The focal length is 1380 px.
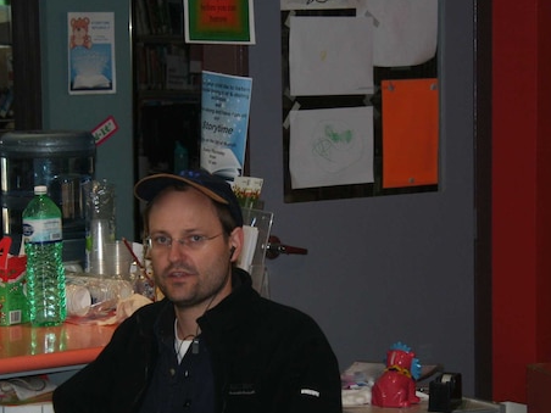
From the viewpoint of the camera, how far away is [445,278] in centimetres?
489

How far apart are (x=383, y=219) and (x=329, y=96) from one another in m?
0.48

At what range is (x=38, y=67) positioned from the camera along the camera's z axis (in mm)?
6536

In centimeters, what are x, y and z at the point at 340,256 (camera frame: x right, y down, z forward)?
(22, 17, 464)

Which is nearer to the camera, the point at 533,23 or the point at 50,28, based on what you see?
the point at 533,23

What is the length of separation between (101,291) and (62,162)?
1.12 m

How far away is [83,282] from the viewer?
13.4 ft

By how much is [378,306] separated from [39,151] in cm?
132

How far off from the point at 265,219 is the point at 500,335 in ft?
4.31

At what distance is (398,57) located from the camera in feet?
15.5

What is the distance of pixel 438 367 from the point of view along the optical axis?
4.10 m

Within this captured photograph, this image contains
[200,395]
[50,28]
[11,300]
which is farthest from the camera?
[50,28]

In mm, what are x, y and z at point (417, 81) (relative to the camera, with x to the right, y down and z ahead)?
(489, -432, 4774)

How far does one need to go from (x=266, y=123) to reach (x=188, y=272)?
166 cm

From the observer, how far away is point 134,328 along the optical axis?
295 centimetres

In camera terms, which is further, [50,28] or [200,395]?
[50,28]

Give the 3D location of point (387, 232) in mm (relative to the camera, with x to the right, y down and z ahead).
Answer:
(383, 88, 4743)

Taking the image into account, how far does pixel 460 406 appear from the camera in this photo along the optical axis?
3777 mm

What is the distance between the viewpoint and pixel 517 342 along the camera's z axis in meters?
4.97

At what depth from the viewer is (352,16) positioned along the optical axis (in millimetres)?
4599

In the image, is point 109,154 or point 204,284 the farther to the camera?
point 109,154

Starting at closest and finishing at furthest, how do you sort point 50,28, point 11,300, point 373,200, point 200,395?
point 200,395 → point 11,300 → point 373,200 → point 50,28

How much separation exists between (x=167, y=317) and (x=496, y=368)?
7.70 feet
